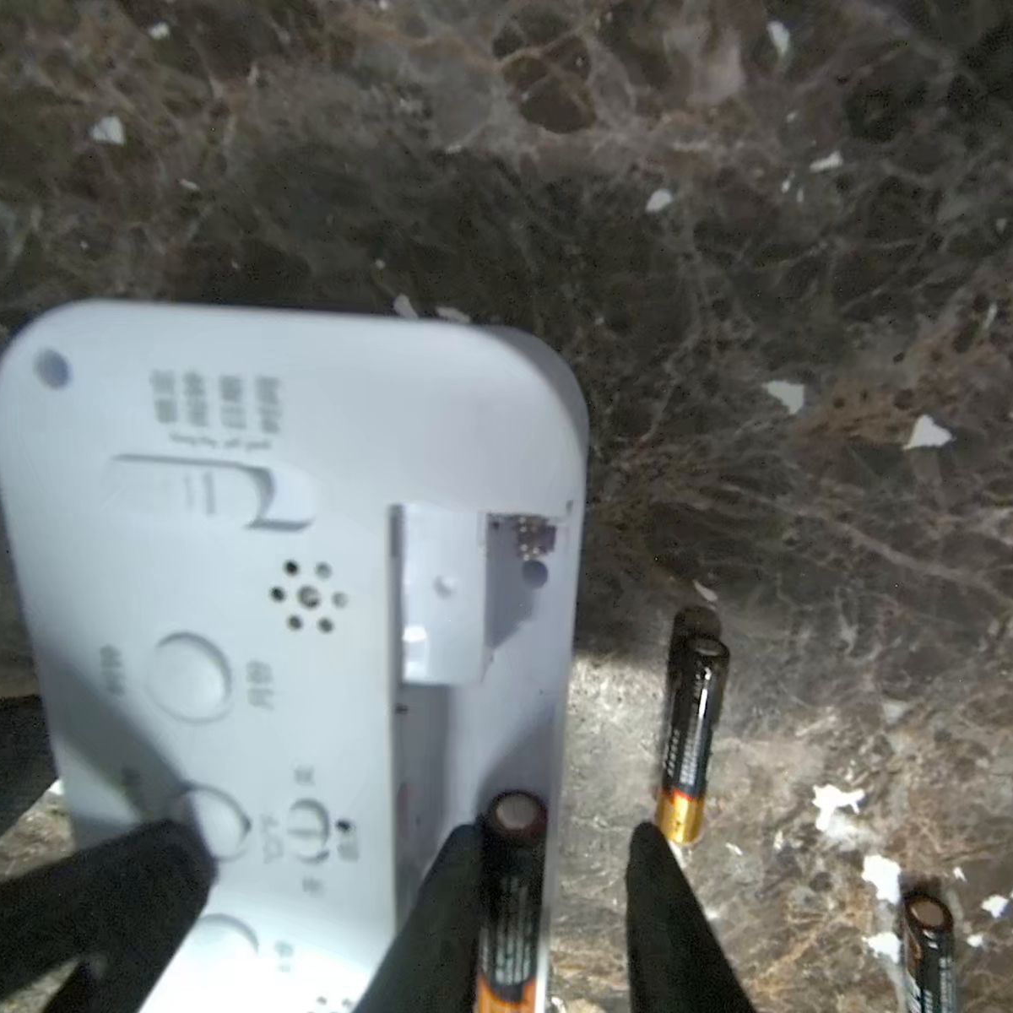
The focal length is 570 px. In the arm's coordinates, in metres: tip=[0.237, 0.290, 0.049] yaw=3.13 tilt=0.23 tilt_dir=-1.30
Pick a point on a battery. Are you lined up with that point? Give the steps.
Battery: pixel (696, 666)
Spot straight below the gripper: (554, 845)
Error right in the picture ≈ 0.027 m
Error up in the picture ≈ 0.017 m
Picture right, in the arm's axes = (cos(yaw), sin(yaw)) = (cos(3.13), sin(3.13)) = (-1.000, 0.012)
Picture up, in the arm's axes = (-sin(yaw), cos(yaw)) = (-0.012, -1.000)
Move = error right × picture right + error up × picture up = 0.027 × (-1.000, 0.012) + 0.017 × (-0.012, -1.000) = (-0.027, -0.017) m
Goal = tip + move = (0.237, 0.290) + (-0.027, -0.017) = (0.210, 0.273) m
Length of the move = √((-0.027)² + (-0.017)²) = 0.032 m
Lined up (within 0.02 m)? 0.032 ≥ 0.02, so no
